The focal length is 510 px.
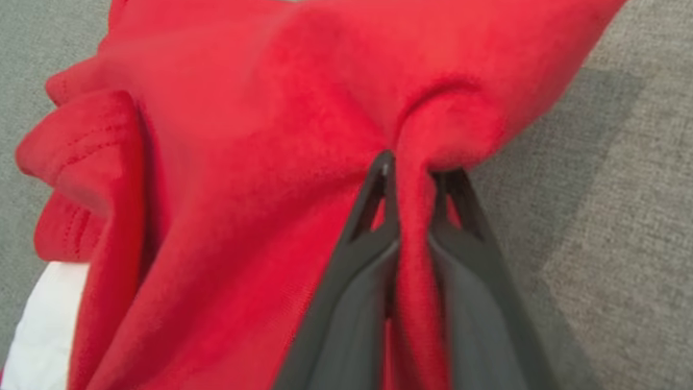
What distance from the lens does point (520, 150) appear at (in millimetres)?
136

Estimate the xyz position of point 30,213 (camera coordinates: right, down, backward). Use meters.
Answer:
(-0.141, 0.007, -0.244)

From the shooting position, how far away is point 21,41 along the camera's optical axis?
1.006 ft

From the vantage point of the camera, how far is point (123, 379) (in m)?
0.150

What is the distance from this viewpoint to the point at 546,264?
0.126m

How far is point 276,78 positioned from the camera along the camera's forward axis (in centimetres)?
12.3

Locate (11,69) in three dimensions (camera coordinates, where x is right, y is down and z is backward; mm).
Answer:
(-191, -72, -300)

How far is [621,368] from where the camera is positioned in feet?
0.369

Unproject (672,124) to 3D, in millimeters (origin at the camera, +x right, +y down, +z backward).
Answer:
(80, -17, -118)

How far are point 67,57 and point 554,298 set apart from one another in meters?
0.263

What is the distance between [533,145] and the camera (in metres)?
0.134

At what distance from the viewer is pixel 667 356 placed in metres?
0.108

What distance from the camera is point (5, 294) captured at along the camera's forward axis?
0.789 ft
